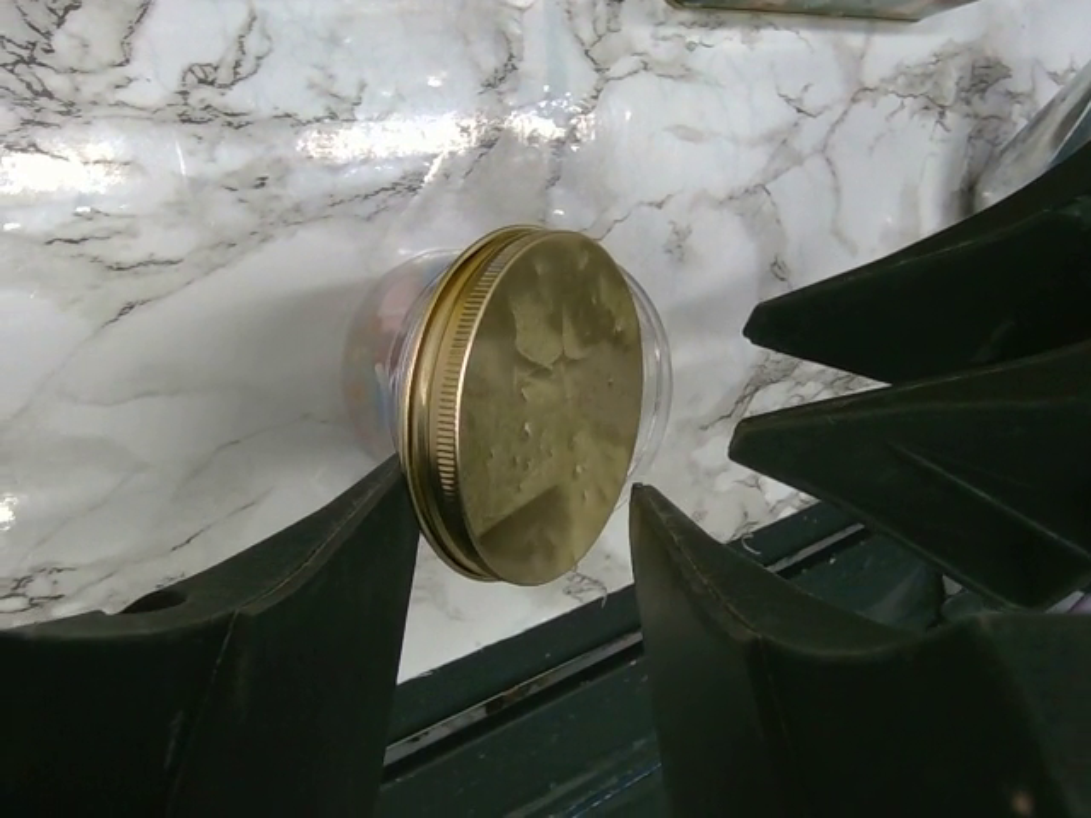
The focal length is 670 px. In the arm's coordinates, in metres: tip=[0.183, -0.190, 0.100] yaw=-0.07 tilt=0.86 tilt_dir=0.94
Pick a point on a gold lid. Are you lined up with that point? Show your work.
Gold lid: pixel (524, 384)
Spot straight below the gripper: (500, 490)
Error right in the picture ≈ 0.007 m
Error up in the picture ≈ 0.025 m
Picture right, in the arm's axes = (cos(yaw), sin(yaw)) = (cos(-0.07), sin(-0.07)) = (0.998, -0.070)
Picture up, in the arm's axes = (-sin(yaw), cos(yaw)) = (0.070, 0.998)
Move = error right * picture right + error up * picture up = 0.007 * (0.998, -0.070) + 0.025 * (0.070, 0.998) = (0.009, 0.024) m
Goal = tip + move = (0.183, -0.190) + (0.009, 0.024) = (0.192, -0.166) m
Length of the move = sqrt(0.009^2 + 0.024^2) = 0.026 m
Lined up (within 0.02 m)? 0.026 >= 0.02, so no
